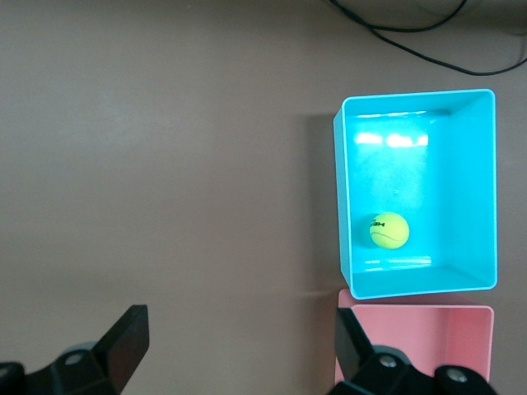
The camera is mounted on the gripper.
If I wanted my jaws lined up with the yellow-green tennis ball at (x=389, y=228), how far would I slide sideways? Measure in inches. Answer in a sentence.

That's 8.9 inches to the right.

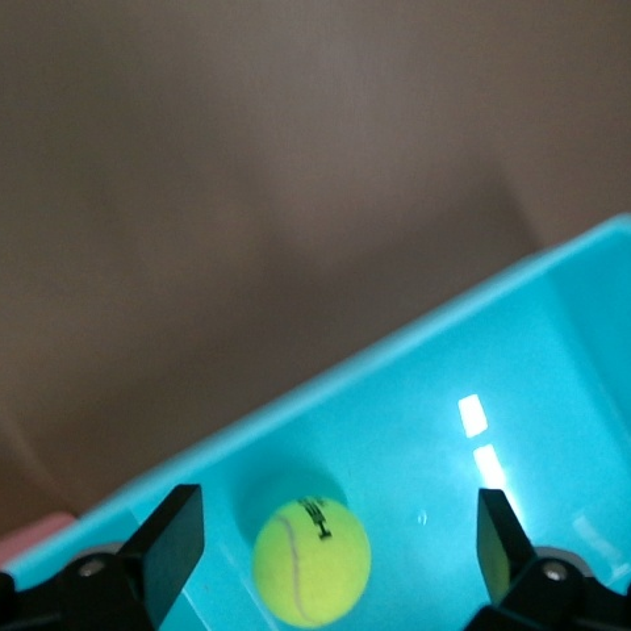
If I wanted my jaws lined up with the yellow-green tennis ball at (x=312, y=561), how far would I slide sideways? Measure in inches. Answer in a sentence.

That's 0.8 inches to the left.

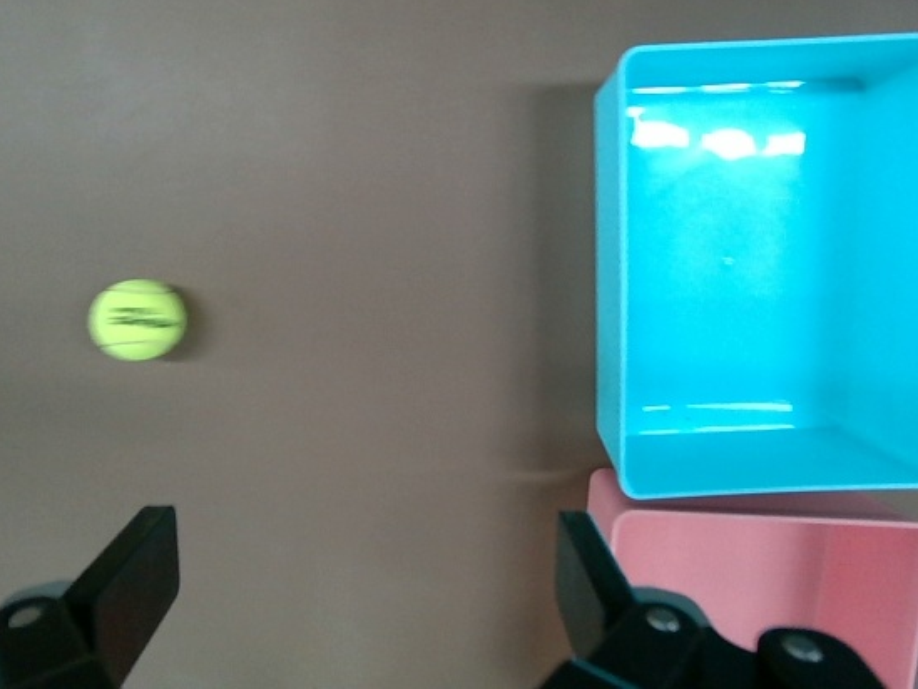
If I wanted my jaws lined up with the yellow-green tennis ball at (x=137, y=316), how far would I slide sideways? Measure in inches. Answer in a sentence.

That's 8.2 inches to the left.

